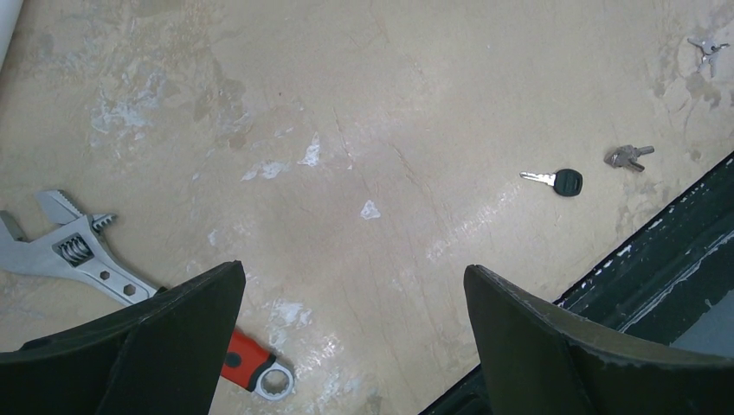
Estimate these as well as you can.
Prompt: If the red-handled adjustable wrench near (69,254) were in the middle of the frame, which direction, right or left, would the camera turn to put the key near (567,179) there instead?
Response: right

Prompt: Suppose a caption reads 'the red-handled adjustable wrench near (69,254) appears on the right side of the key near (567,179)'. Is the caption correct?
Response: no

